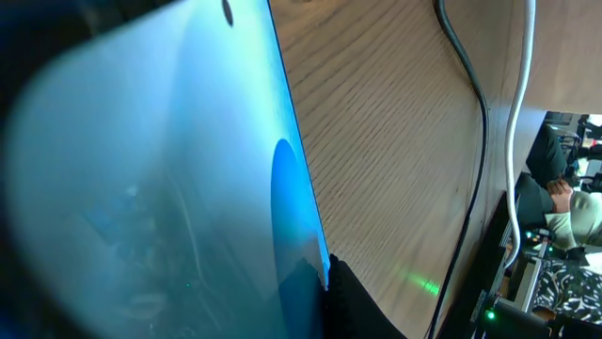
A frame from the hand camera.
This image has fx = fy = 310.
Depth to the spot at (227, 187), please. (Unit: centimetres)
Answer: 8.5 centimetres
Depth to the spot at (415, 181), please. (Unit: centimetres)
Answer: 19.5 centimetres
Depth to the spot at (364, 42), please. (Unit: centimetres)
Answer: 12.6 centimetres
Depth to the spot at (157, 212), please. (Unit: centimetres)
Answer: 7.3 centimetres
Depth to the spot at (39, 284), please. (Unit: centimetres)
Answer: 5.9 centimetres
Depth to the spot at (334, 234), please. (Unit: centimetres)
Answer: 13.8 centimetres
